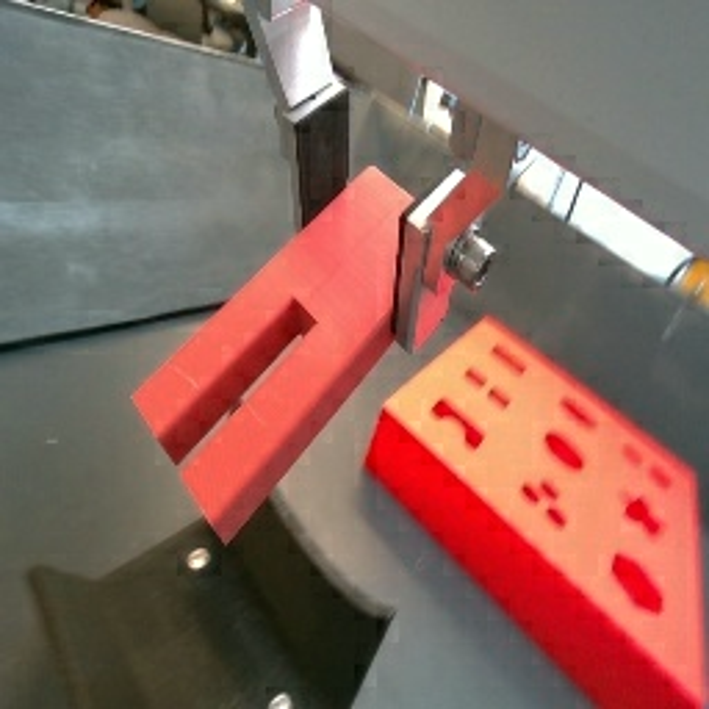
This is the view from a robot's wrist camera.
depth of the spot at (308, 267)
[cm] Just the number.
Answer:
13.4
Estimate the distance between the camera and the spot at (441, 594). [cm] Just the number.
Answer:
29.6
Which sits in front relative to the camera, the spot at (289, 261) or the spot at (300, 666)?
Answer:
spot at (289, 261)
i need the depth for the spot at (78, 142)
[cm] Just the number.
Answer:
35.9
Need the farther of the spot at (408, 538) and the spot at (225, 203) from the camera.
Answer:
spot at (225, 203)
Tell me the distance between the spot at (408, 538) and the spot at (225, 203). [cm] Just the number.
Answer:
30.8
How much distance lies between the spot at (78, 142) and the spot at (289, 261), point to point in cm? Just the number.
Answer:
32.4
